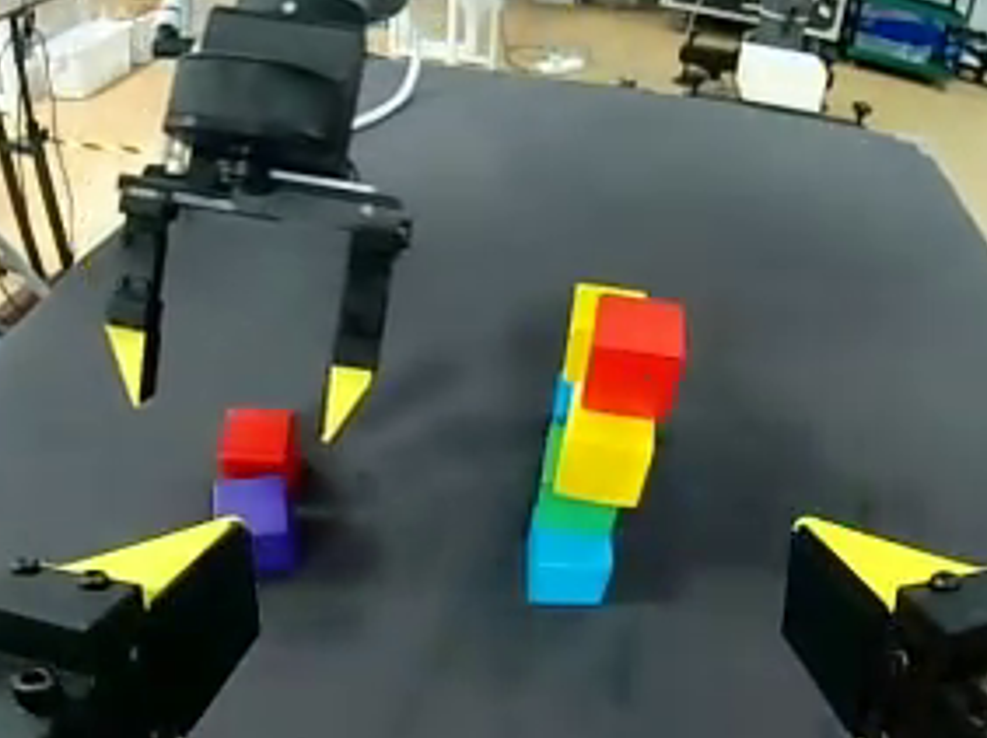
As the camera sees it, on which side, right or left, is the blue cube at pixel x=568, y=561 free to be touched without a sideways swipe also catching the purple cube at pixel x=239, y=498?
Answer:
Right.
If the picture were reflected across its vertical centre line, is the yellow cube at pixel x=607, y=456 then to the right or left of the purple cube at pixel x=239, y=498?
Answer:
Left.
